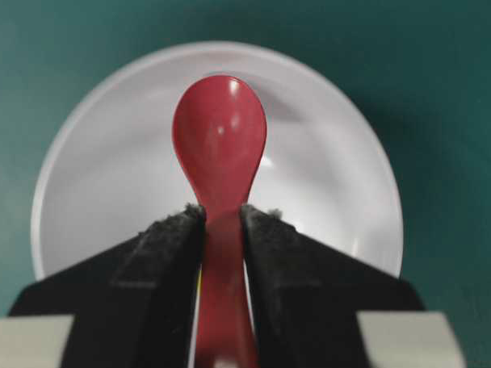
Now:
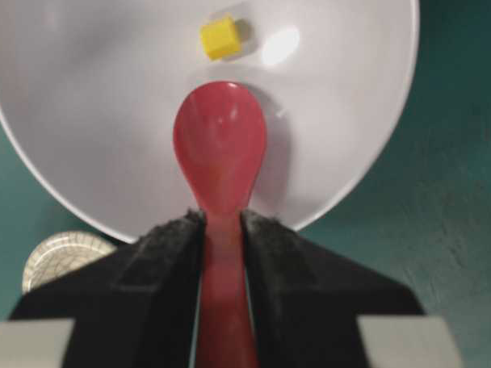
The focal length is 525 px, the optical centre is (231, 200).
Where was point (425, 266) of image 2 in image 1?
out of view
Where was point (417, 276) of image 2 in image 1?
out of view
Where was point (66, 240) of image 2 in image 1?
out of view
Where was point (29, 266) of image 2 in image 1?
out of view
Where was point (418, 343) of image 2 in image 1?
on the gripper
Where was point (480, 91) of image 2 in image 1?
[458, 290]
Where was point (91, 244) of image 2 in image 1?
out of view
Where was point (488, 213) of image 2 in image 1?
out of view
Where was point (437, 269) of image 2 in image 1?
out of view
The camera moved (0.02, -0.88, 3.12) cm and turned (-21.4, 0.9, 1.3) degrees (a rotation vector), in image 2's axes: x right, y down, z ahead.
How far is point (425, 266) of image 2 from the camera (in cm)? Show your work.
Same point in image 1: out of view, so can't triangulate
Depth ≈ 24.1 cm
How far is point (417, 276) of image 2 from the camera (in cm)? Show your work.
Same point in image 1: out of view, so can't triangulate
Depth ≈ 24.2 cm
